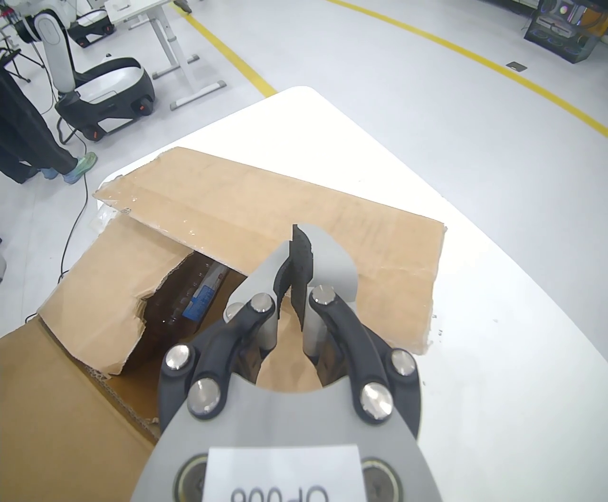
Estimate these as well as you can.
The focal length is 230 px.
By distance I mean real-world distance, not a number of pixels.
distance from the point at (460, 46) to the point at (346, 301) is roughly 2.5 m
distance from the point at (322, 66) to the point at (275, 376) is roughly 2.1 m
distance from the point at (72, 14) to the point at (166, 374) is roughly 5.2 m
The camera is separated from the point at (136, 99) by 1.6 m.
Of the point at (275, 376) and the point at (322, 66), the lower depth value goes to the point at (275, 376).
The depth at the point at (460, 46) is 1.6 m.
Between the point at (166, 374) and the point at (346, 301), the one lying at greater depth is the point at (346, 301).
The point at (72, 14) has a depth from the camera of 2.7 m.
